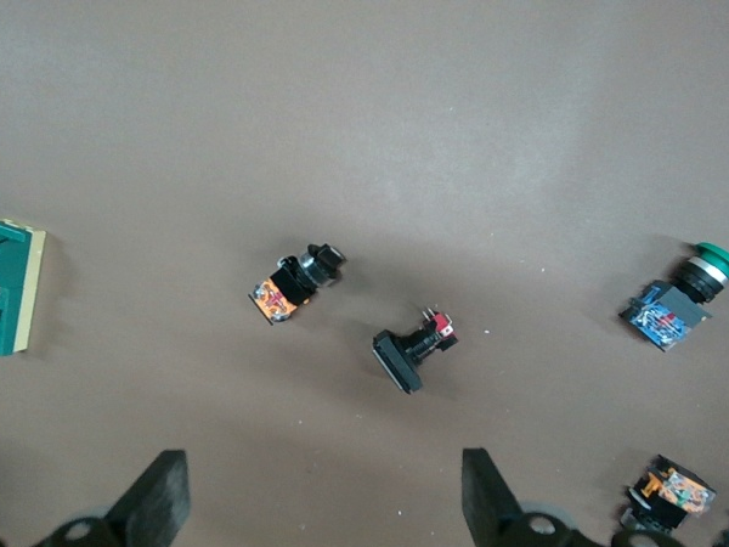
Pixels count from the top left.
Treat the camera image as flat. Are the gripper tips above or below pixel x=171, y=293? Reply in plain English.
The gripper tips appear below pixel x=171, y=293 in the camera image.
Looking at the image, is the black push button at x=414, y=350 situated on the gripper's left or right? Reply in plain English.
To line up with the black push button at x=414, y=350, the gripper must shift right.
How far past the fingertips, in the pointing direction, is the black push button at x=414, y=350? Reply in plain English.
Along the tool axis, the black push button at x=414, y=350 sits beyond the tool tip by 21.1 cm.
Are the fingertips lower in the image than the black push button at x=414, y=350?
Yes.
